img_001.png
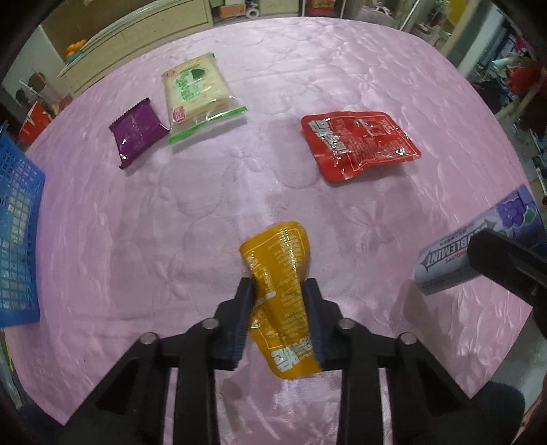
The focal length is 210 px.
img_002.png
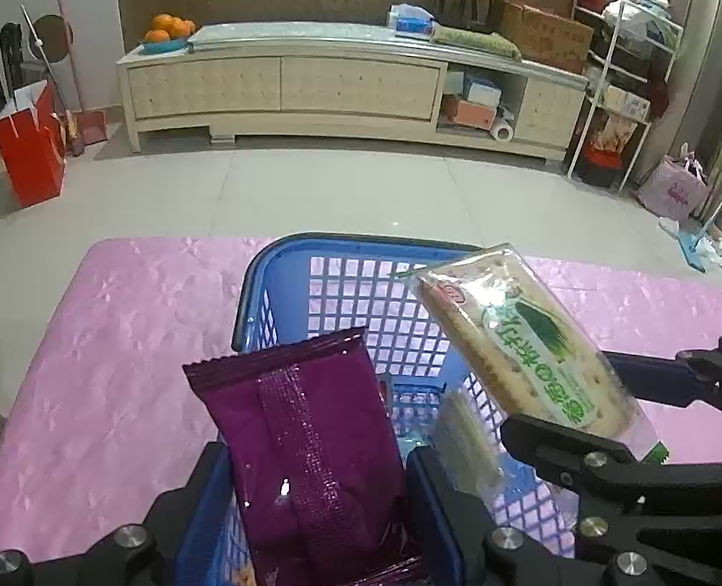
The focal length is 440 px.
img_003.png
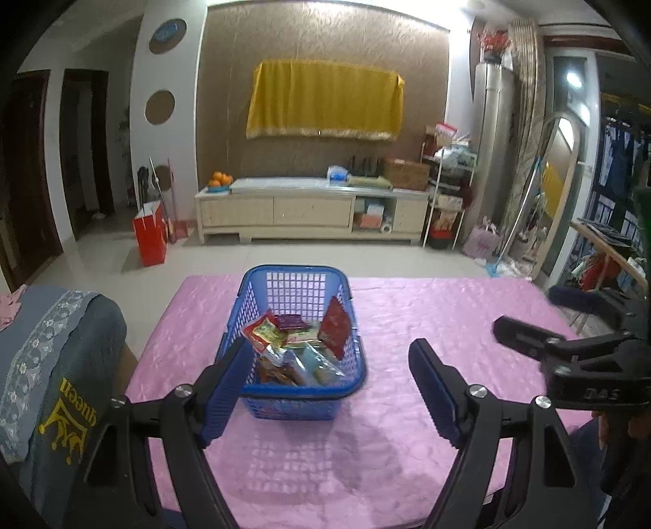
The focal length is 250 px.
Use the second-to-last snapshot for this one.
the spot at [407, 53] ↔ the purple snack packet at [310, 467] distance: 1490 mm
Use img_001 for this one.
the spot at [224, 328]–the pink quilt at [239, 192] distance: 115 mm
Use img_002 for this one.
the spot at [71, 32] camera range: 1299 mm
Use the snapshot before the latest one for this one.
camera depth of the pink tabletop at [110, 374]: 327 mm
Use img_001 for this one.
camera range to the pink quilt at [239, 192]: 165 mm
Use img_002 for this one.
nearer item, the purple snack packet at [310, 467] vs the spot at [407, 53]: the purple snack packet at [310, 467]
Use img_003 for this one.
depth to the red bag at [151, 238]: 1324 mm
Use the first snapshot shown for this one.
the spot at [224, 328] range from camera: 73 mm
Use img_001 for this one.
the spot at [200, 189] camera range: 167 mm
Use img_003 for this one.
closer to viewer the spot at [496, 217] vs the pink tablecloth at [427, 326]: the pink tablecloth at [427, 326]
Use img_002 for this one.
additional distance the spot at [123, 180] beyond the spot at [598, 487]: 1217 mm
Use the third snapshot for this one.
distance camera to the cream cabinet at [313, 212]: 1707 mm
